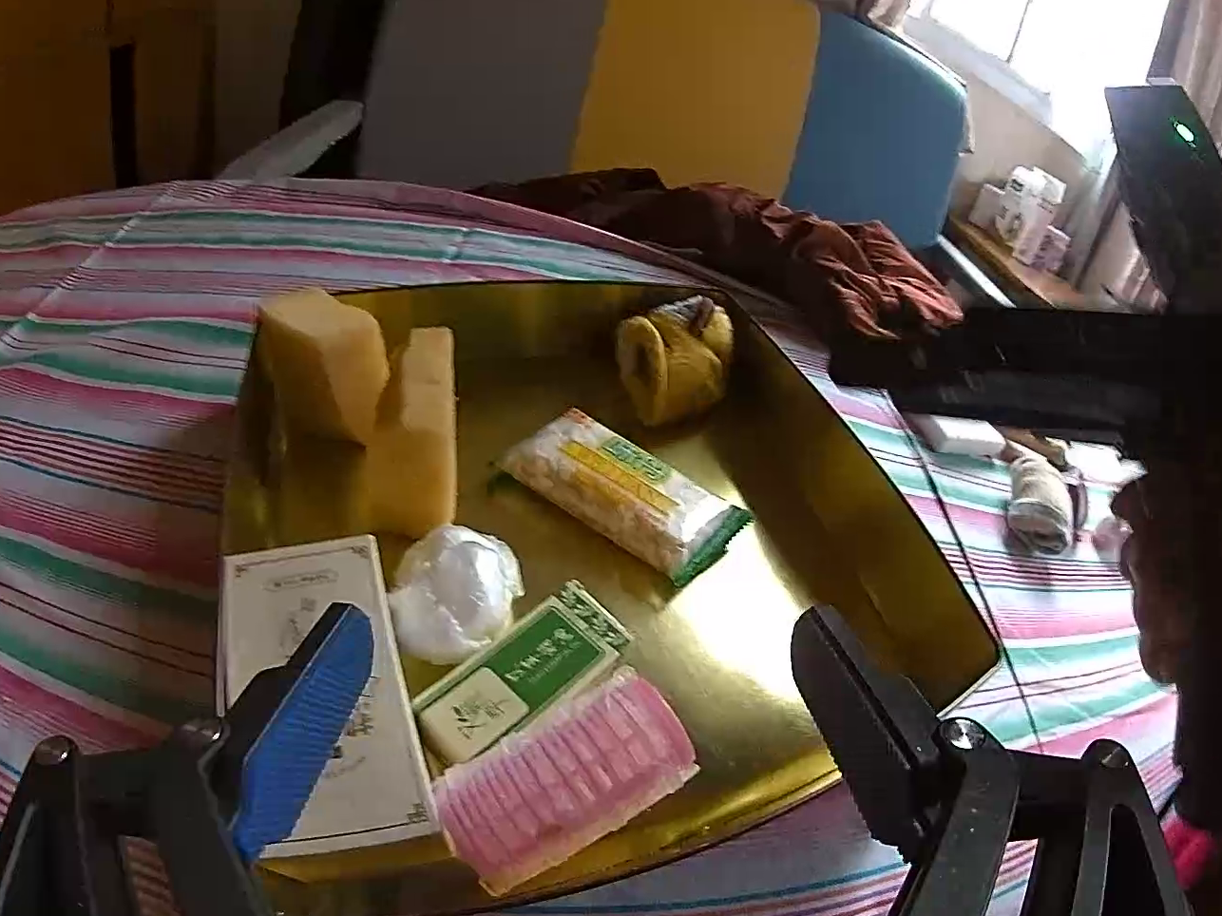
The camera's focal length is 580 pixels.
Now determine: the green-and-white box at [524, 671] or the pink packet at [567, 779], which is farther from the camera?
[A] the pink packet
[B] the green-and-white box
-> [B]
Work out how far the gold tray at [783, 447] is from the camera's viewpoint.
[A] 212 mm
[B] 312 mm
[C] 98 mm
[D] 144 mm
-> [B]
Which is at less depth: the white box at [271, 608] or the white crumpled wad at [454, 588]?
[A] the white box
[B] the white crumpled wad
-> [A]
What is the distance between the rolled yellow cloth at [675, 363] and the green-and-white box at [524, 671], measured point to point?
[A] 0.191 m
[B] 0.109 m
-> [A]
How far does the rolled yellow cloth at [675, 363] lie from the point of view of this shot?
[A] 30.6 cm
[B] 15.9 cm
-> [A]
